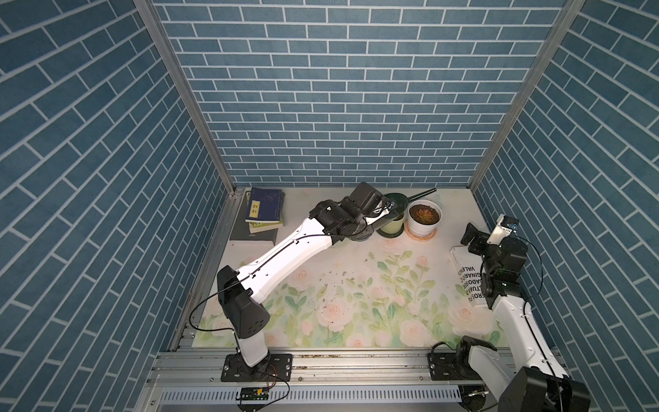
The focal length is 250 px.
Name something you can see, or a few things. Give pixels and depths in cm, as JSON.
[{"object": "dark blue book", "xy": [259, 197], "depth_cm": 108.7}]
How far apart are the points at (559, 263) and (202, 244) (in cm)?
125.8
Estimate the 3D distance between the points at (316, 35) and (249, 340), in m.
0.855
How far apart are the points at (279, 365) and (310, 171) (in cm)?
78.2
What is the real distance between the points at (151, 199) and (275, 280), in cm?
54.5
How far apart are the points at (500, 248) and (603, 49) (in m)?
0.579
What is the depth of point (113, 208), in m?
0.620
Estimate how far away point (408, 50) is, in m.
0.809
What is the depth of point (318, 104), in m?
0.943
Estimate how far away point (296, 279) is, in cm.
93.7
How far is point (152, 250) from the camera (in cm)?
74.9
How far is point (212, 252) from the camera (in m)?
1.042
